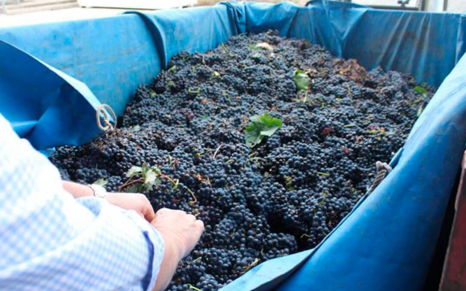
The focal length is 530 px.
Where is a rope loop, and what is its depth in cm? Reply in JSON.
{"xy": [380, 174], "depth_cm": 180.1}
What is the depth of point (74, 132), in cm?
246.0
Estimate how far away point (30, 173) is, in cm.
111.7
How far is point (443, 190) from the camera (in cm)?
152.6
